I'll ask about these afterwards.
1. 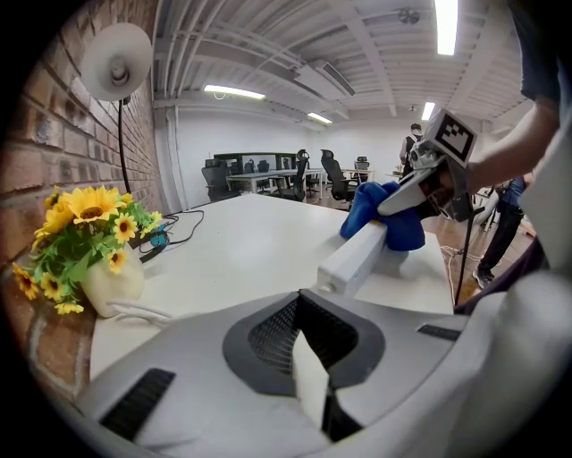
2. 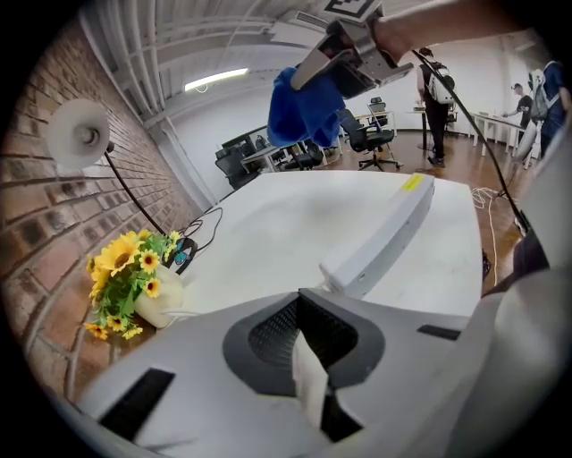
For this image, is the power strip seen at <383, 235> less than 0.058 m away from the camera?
no
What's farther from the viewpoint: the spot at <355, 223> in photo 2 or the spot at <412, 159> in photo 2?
the spot at <412, 159> in photo 2
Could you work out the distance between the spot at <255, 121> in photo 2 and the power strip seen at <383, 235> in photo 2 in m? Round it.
roughly 4.44 m
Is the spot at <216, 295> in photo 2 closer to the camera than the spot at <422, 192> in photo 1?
no
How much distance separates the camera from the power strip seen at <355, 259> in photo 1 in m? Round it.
roughly 0.14 m
